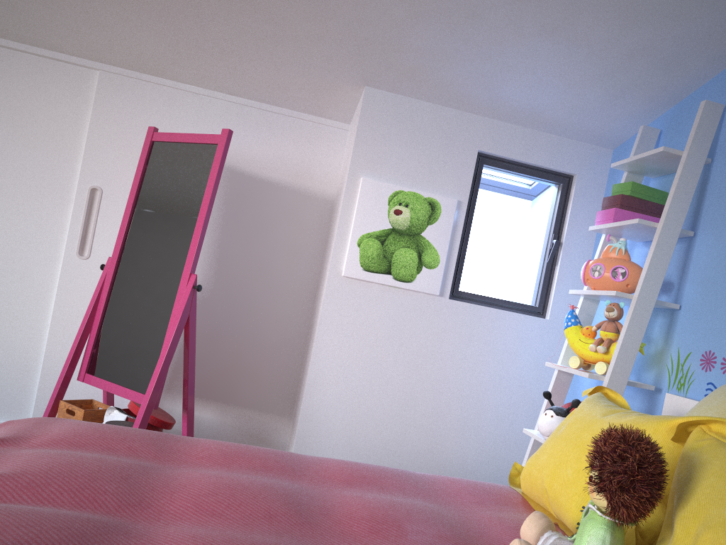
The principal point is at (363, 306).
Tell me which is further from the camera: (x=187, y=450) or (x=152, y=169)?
(x=152, y=169)

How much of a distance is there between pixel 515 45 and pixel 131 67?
5.71ft

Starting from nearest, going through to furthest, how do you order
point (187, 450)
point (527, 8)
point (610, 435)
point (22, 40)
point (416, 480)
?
point (610, 435)
point (187, 450)
point (416, 480)
point (527, 8)
point (22, 40)

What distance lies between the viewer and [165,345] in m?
2.40

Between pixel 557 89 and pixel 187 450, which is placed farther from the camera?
pixel 557 89

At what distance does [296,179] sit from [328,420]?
1.18 metres

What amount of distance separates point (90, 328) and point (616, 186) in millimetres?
2252

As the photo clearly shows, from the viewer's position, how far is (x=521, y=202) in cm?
296

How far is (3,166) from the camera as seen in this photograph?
288cm

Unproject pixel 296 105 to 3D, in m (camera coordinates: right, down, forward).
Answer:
(-0.32, -0.97, 3.01)

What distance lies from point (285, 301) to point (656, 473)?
86.7 inches

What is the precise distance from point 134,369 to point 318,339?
770 millimetres

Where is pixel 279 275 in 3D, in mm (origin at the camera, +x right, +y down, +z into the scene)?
(-410, -154, 3090)

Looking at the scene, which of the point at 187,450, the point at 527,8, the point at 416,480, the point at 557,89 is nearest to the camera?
the point at 187,450

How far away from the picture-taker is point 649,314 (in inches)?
87.6

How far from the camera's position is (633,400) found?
2.45 m

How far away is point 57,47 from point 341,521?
260 cm

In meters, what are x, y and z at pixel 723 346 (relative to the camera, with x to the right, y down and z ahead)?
(1.17, 0.13, 2.04)

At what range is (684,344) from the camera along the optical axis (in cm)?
222

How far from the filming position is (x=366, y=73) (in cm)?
266

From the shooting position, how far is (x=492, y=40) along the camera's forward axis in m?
2.33

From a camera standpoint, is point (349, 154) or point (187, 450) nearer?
point (187, 450)

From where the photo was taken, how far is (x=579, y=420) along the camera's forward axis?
1.61 metres
